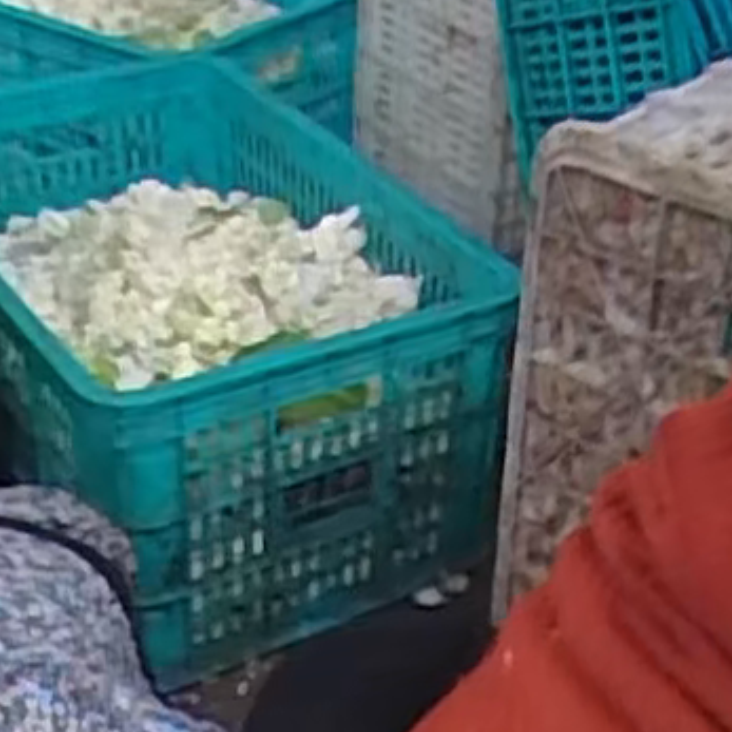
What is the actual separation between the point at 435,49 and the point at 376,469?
0.66m

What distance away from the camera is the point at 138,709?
1.887ft

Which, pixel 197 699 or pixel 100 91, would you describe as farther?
pixel 100 91

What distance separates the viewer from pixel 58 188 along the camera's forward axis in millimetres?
1545

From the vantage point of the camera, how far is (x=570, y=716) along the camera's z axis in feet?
1.06

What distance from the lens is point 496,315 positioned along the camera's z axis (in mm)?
1081

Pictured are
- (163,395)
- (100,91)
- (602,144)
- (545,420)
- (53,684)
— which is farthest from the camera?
(100,91)

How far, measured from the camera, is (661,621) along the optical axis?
0.33m

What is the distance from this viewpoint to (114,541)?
77.3cm

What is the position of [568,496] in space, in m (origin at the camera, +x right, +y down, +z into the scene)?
(0.116, 0.075, 0.830)

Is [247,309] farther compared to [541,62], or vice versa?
[541,62]

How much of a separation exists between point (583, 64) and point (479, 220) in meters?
0.36

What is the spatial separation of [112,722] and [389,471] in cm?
56.9

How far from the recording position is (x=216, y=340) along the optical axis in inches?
44.25

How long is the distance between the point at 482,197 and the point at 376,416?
0.58 metres

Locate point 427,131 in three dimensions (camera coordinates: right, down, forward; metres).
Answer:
(0.068, -0.260, 1.629)

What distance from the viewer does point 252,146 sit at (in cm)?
138.5

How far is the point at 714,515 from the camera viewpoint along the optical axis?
32.5 centimetres

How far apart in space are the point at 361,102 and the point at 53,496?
1005mm

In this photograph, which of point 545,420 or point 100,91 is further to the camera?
point 100,91

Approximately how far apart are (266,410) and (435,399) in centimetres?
15.5

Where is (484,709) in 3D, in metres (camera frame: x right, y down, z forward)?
(0.027, 0.080, 0.334)

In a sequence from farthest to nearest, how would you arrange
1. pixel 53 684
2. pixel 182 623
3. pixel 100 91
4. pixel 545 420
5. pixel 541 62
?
pixel 100 91 → pixel 541 62 → pixel 182 623 → pixel 545 420 → pixel 53 684
